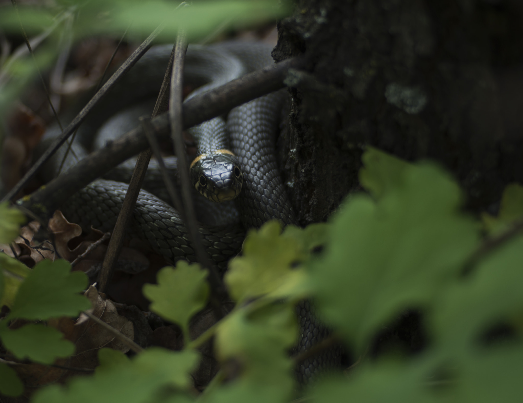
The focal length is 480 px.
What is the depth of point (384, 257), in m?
0.128
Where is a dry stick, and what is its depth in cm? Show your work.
Pixel: (186, 181)
Edge pixels: (179, 30), (217, 317)
Apparent size = √((217 - 179)² + (317 - 30)²) = 290 px
Physical size ≈ 9.7 cm
Distance from the camera = focal length × physical size / apparent size = 480 × 9.7 / 290 = 16.1 cm
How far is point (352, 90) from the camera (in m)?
0.178
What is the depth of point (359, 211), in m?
0.130
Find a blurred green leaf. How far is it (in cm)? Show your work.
Pixel: (391, 251)
Edge pixels: (327, 320), (454, 184)
Apparent size = √((454 - 327)² + (320 - 184)²) = 186 px
Physical size ≈ 4.9 cm
Distance from the camera = focal length × physical size / apparent size = 480 × 4.9 / 186 = 12.6 cm
